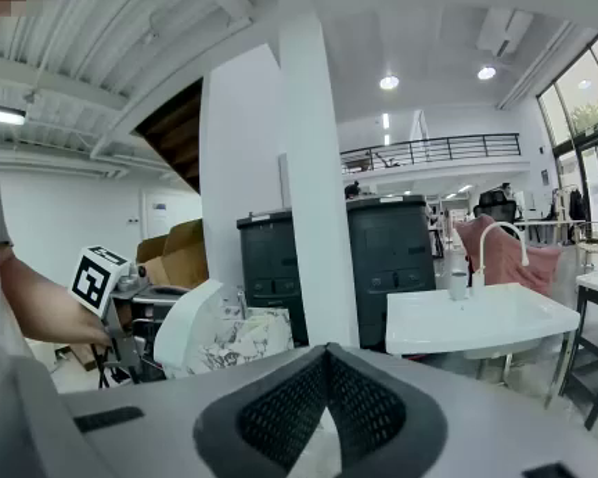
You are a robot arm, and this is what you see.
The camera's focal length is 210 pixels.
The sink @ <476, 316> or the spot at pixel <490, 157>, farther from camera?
The spot at pixel <490, 157>

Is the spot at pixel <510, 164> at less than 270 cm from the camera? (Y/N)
N

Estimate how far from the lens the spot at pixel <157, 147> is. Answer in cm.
Around 239.3 cm

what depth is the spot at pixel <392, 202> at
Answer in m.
Around 1.043 m

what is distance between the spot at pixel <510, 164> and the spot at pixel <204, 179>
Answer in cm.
Around 720.6 cm

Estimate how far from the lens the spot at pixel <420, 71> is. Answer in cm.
Around 379.9 cm

